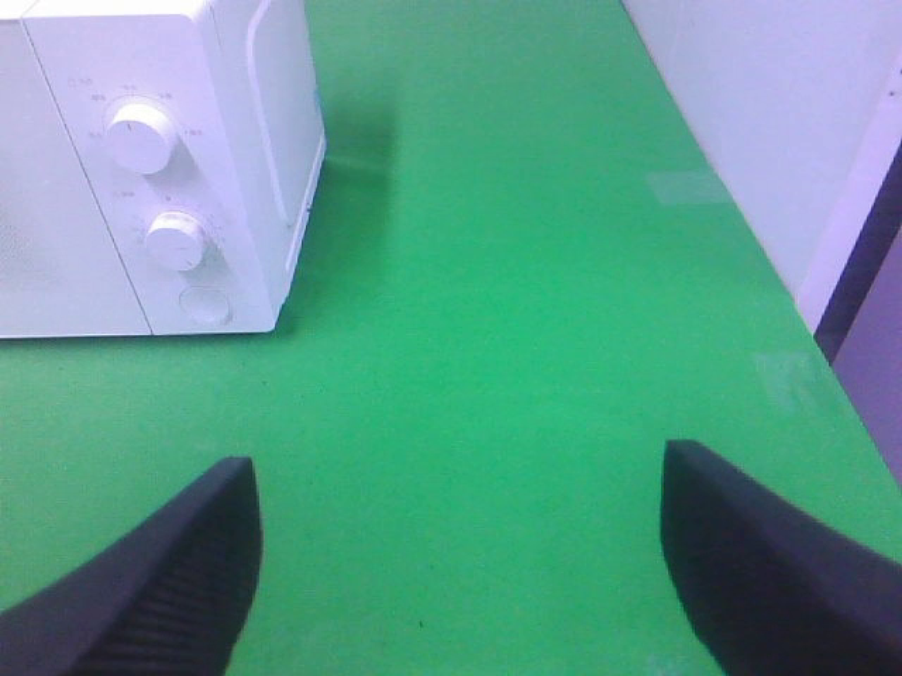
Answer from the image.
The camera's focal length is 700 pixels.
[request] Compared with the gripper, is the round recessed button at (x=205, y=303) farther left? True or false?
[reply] true
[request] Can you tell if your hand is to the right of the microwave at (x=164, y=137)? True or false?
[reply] true
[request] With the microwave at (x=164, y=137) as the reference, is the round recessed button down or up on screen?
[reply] down
